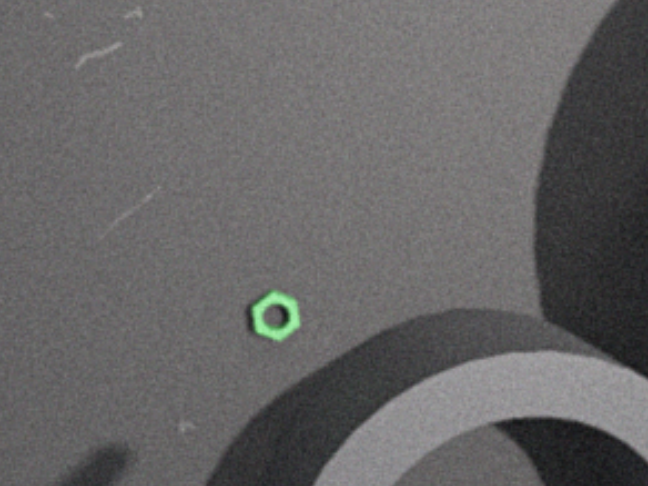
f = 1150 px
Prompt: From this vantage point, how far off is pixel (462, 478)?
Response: about 283 mm

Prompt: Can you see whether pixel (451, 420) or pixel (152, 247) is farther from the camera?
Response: pixel (152, 247)

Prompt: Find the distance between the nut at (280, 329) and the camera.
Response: about 267 mm

